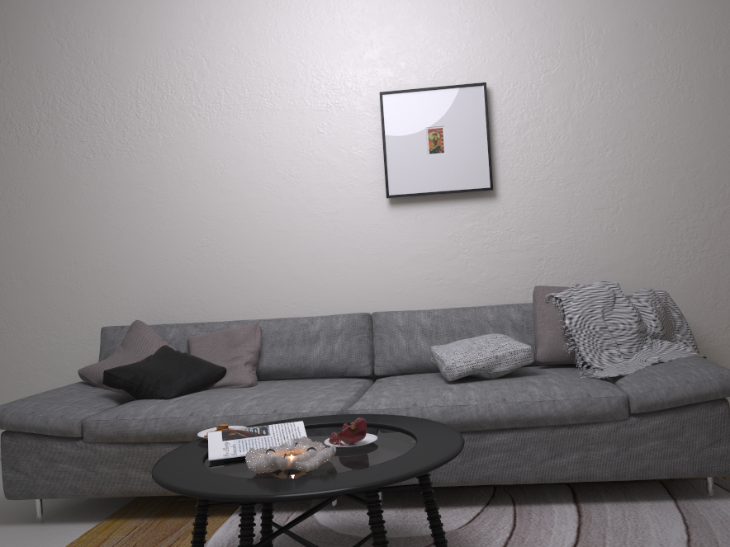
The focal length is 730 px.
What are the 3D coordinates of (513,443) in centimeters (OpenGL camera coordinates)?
(57, -66, -281)

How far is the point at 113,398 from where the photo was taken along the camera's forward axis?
3.46m

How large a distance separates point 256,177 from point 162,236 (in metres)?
0.64

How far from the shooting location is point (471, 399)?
113 inches

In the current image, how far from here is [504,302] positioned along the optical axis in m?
3.94

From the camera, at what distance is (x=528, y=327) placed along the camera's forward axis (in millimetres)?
3574

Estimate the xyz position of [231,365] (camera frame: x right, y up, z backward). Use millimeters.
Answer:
(-648, -446, -3604)

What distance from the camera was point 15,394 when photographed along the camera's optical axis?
4.41 meters

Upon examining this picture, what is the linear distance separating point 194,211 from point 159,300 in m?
0.55

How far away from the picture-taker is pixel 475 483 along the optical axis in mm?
2838

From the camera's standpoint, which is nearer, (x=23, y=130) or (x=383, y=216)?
(x=383, y=216)

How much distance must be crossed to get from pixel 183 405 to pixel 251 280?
115 cm

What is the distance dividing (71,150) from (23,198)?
41cm

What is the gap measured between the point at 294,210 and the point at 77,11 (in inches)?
67.9

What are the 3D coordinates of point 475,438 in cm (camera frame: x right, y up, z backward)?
(43, -64, -283)

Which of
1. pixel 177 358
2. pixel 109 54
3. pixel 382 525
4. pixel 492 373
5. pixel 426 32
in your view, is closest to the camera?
pixel 382 525

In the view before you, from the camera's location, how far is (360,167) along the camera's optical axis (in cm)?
404

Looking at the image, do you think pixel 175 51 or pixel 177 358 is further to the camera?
pixel 175 51

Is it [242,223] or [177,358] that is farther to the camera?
[242,223]

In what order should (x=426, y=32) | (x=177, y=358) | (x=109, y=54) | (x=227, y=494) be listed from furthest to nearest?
(x=109, y=54) > (x=426, y=32) > (x=177, y=358) > (x=227, y=494)

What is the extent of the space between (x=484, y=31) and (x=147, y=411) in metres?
2.57

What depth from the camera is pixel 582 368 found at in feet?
10.6

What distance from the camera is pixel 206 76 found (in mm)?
4172
